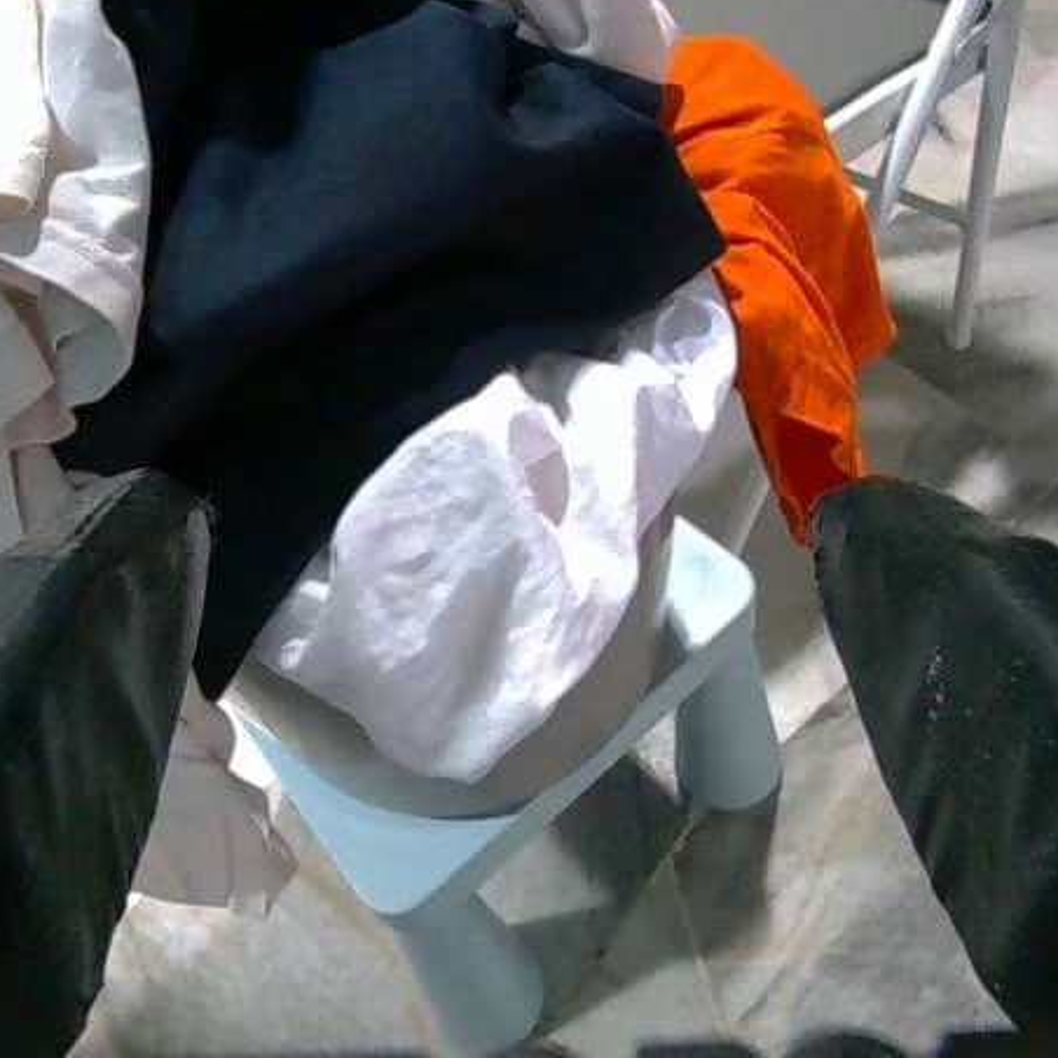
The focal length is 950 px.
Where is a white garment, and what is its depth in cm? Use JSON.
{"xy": [471, 584], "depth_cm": 22.5}
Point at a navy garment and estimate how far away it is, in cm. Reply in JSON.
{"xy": [408, 197], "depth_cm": 23.4}
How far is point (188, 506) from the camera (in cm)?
9.3
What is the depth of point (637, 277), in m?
0.270
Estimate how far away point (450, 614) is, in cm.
22.6
